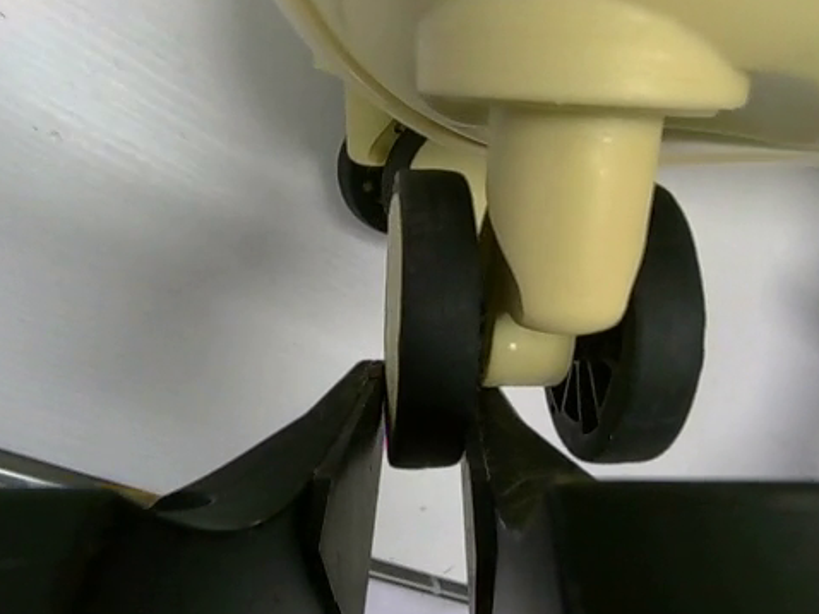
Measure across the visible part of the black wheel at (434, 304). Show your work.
Actual span ≈ 5.3 cm
Edge pixels: (434, 170), (434, 465)
Apparent span = 465 - 170 = 295 px
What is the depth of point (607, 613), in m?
0.031
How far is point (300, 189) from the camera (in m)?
0.282
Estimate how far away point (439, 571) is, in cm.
37.3
